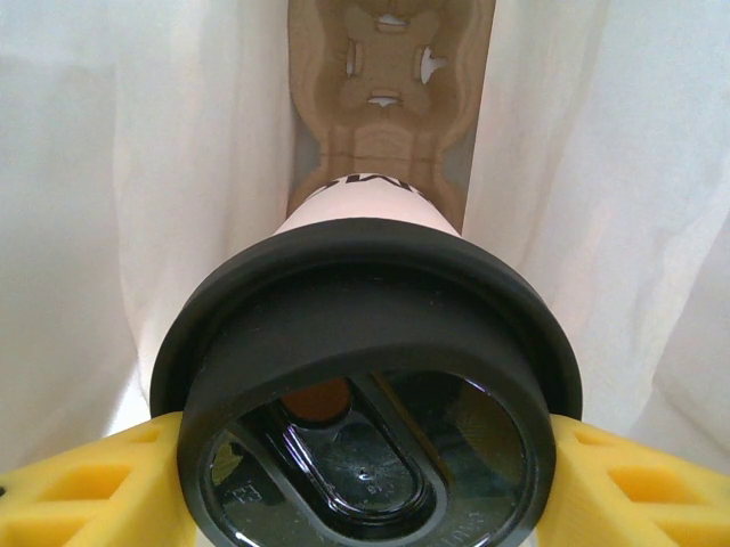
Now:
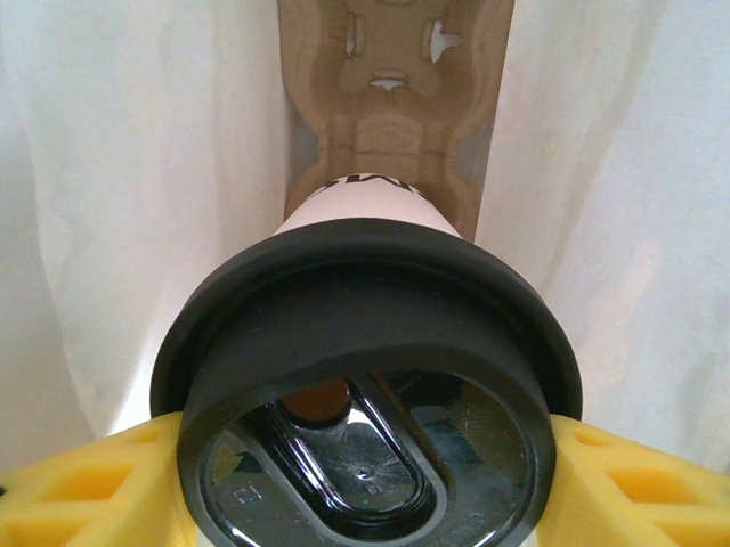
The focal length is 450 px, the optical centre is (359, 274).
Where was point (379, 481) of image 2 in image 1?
moved
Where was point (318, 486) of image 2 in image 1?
moved
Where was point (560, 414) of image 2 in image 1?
on the gripper
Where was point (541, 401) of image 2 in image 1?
on the gripper
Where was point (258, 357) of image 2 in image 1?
on the gripper
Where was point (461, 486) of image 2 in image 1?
moved
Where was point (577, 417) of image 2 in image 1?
on the gripper
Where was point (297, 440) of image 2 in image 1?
moved
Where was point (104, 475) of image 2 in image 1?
on the gripper
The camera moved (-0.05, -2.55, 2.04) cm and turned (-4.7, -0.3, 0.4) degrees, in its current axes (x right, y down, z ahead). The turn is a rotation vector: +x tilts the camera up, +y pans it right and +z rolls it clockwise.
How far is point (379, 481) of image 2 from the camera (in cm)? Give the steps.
In image 1: it moved, so can't triangulate
Estimated depth ≈ 8.4 cm
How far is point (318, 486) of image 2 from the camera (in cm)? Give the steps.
In image 1: it moved, so can't triangulate
Estimated depth ≈ 8.4 cm
